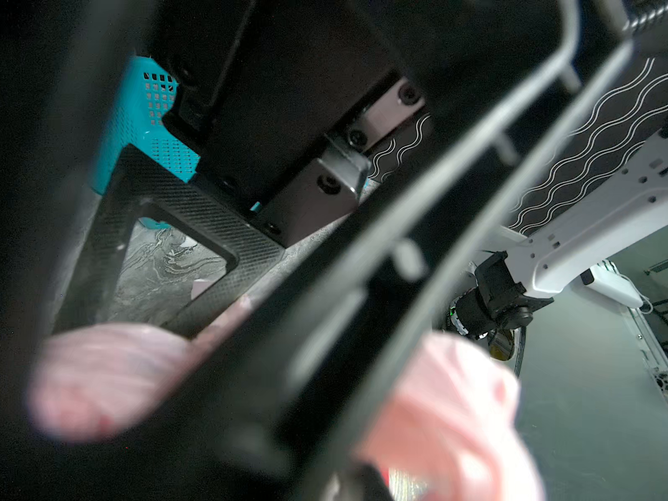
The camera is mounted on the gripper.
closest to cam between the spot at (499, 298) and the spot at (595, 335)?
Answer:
the spot at (499, 298)
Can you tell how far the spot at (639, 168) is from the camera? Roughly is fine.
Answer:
~11 in
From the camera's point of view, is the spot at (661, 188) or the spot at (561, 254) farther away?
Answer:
the spot at (561, 254)
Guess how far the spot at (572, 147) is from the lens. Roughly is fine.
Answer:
~20 in
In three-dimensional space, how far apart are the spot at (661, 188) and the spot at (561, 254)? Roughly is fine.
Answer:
~4 in
